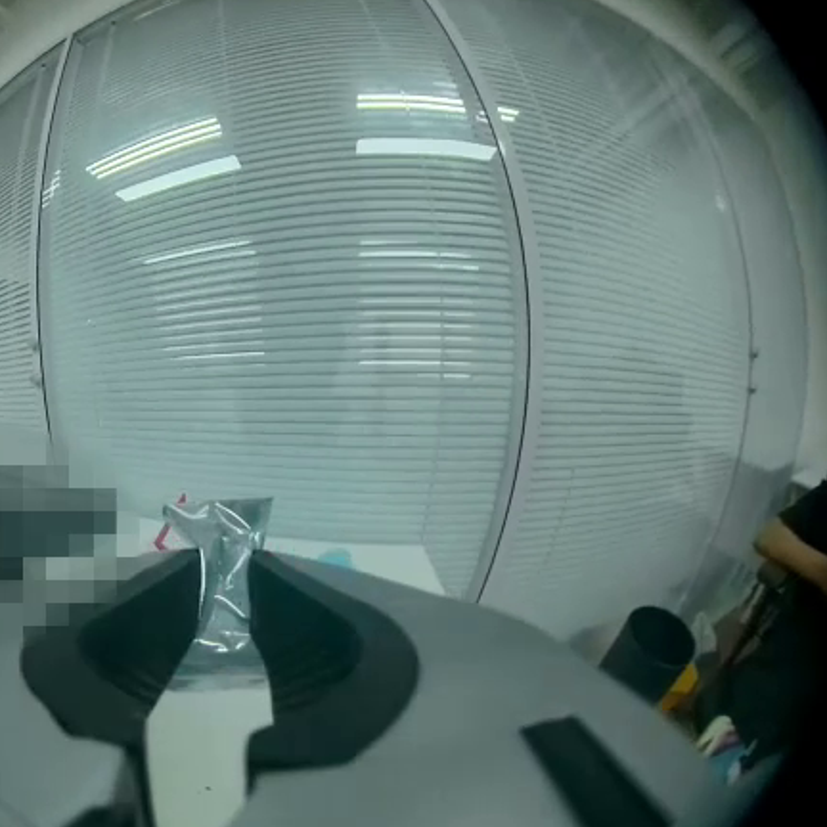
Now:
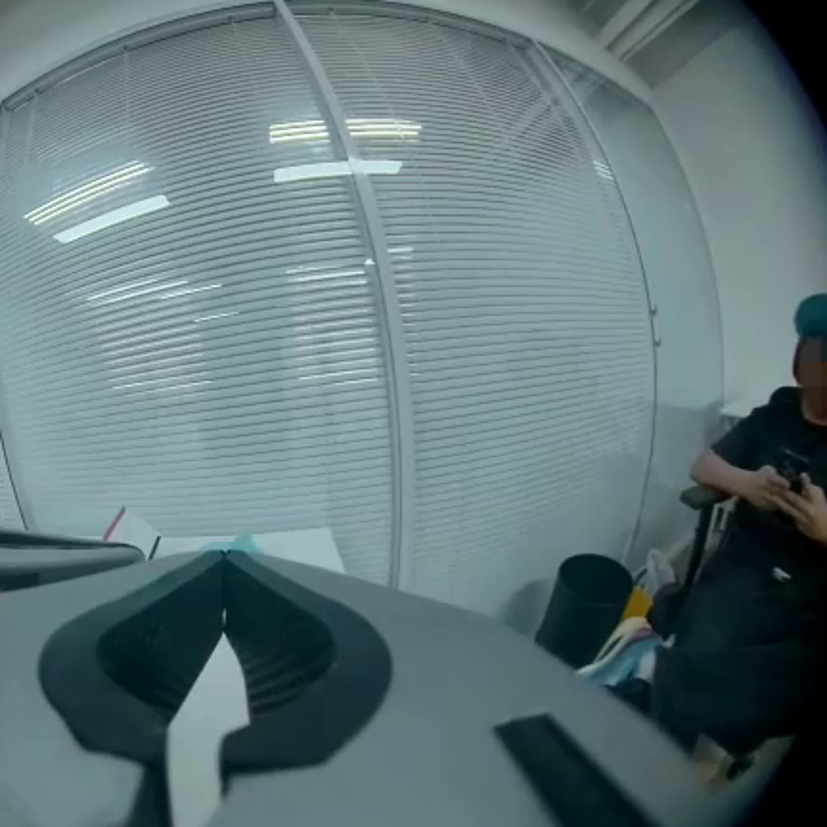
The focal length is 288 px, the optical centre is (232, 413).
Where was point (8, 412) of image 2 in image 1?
[55, 373]
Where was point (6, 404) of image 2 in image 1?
[54, 364]
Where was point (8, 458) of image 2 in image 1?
[54, 419]
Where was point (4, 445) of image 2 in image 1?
[51, 403]
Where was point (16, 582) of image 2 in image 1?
on the gripper
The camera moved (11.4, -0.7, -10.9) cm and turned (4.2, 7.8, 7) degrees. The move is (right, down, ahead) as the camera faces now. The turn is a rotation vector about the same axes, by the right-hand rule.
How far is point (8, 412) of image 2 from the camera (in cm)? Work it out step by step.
Same point in image 1: (55, 373)
Lens distortion: too large to triangulate
Depth by eye: about 73.2 cm
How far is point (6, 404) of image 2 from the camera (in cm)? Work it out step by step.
Same point in image 1: (54, 364)
Lens distortion: too large to triangulate
Depth by eye: about 72.9 cm
